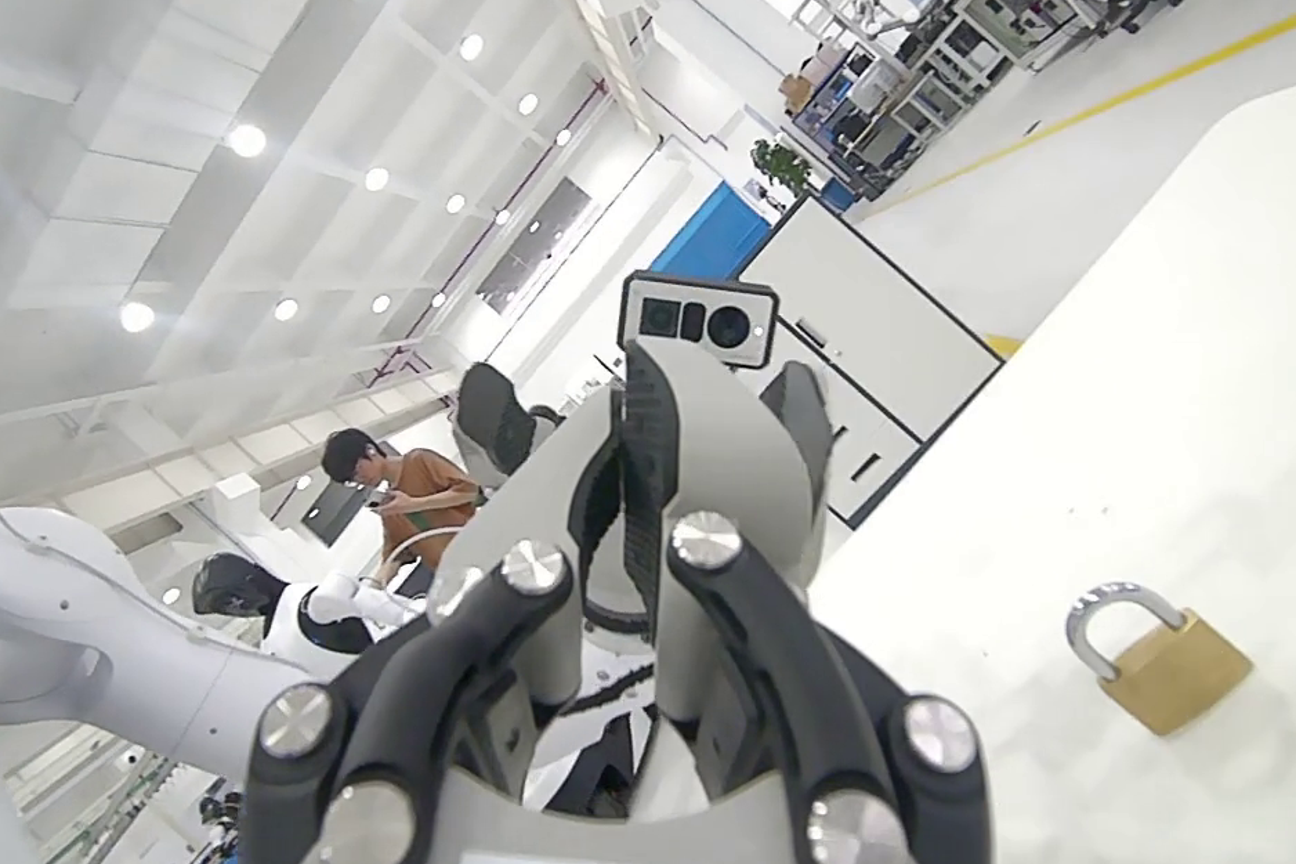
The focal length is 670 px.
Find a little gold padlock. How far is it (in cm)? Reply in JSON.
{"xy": [1165, 661], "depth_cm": 23.6}
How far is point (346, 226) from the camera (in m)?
5.749
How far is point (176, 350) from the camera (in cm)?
522.1
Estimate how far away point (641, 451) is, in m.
0.105
